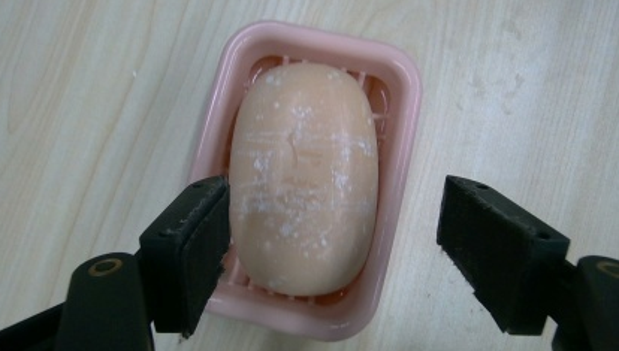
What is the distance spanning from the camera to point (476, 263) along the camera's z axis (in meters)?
0.08

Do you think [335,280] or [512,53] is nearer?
[335,280]

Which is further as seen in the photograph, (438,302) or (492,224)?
(438,302)

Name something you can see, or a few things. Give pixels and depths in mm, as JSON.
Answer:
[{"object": "pink soap dish", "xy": [396, 94], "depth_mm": 134}]

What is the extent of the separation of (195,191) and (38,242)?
13.7 cm

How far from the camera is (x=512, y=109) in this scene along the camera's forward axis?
16.3 cm

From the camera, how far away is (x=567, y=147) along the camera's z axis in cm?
16.0

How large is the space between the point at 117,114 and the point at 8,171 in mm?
65

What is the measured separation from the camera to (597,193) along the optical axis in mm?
158

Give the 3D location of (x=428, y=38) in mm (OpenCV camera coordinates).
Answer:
(61, -71, 168)

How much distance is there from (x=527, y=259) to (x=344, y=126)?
0.232 ft

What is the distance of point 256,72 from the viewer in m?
0.15

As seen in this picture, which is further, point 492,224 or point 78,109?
point 78,109

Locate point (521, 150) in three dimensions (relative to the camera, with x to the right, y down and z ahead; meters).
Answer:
(0.105, -0.013, 0.161)

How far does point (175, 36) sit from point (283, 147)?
10.3 cm

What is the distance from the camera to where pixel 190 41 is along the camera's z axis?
0.559ft

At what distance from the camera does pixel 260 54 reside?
142 millimetres

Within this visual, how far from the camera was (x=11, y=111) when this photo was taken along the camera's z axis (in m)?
0.17
